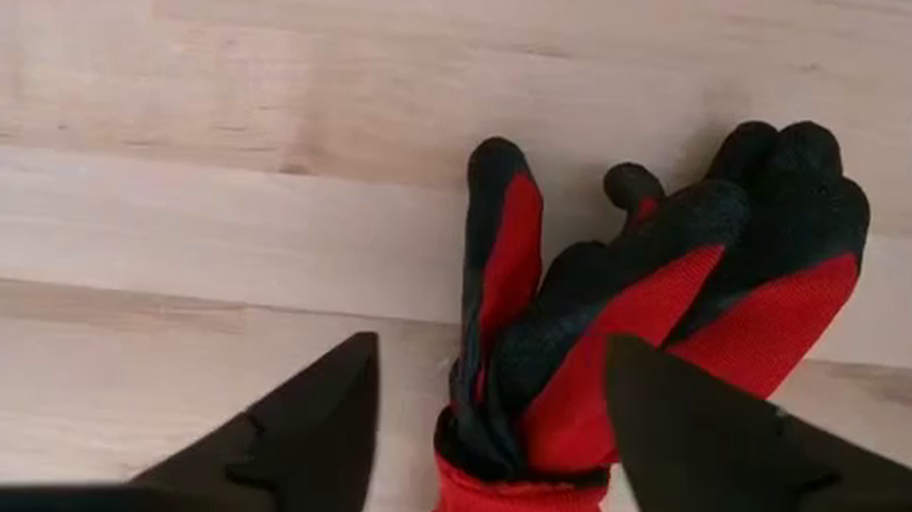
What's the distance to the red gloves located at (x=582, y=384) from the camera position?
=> 161 millimetres.
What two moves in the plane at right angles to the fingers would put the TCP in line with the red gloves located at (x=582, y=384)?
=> Right by 26 millimetres, then down by 30 millimetres.
